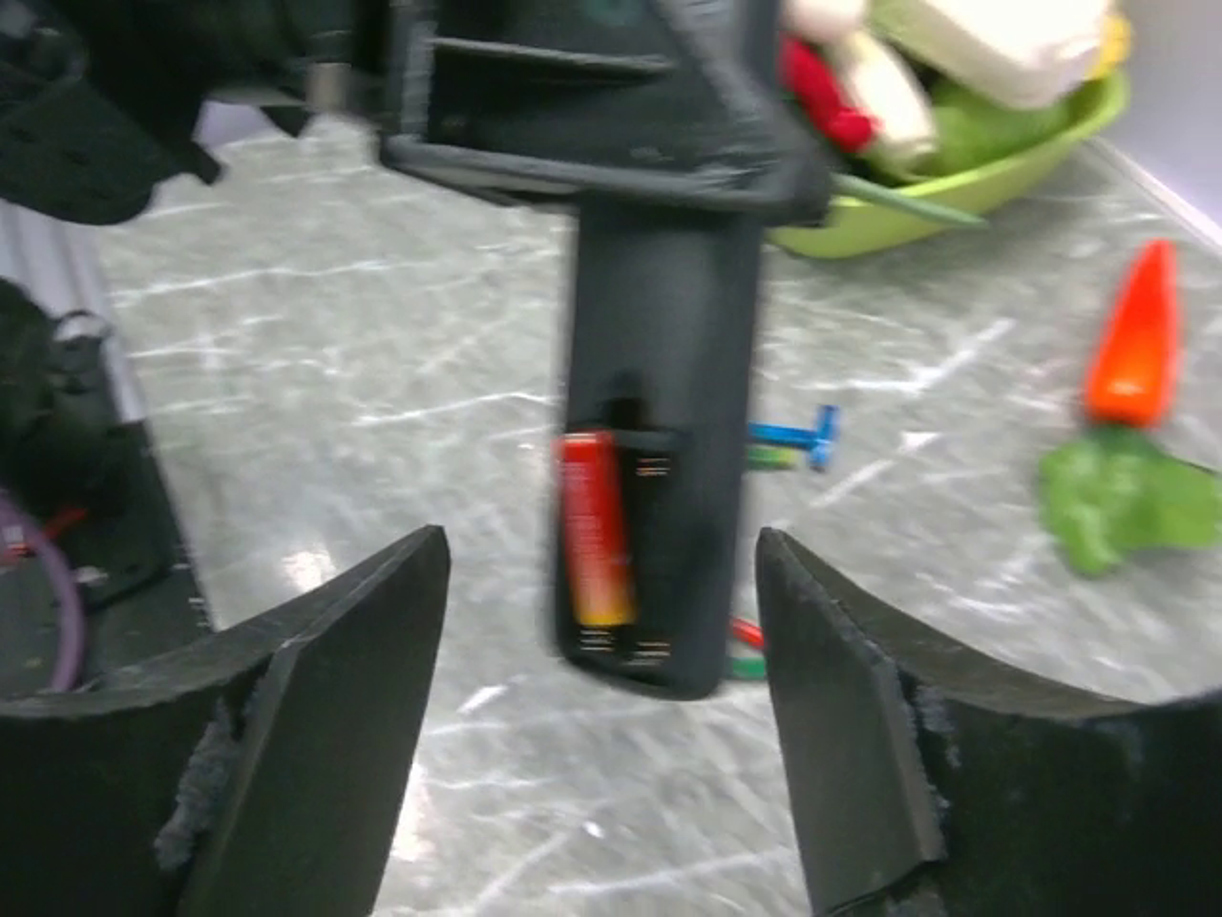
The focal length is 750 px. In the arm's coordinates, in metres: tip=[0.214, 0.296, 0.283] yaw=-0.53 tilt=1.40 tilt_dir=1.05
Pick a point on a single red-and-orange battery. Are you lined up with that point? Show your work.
Single red-and-orange battery: pixel (594, 516)
Spot straight below the gripper: (602, 573)
Error right in the picture ≈ -0.002 m
Error up in the picture ≈ 0.011 m
Picture right, in the arm's axes = (cos(yaw), sin(yaw)) = (cos(-0.53), sin(-0.53)) = (0.863, -0.506)
Picture up, in the arm's axes = (-sin(yaw), cos(yaw)) = (0.506, 0.863)
Move = error right × picture right + error up × picture up = -0.002 × (0.863, -0.506) + 0.011 × (0.506, 0.863) = (0.004, 0.011) m
New position = tip + move = (0.214, 0.296) + (0.004, 0.011) = (0.218, 0.307) m
Length of the move = √(0.004² + 0.011²) = 0.012 m
Lined up (within 0.02 m)? 0.012 < 0.02, so yes
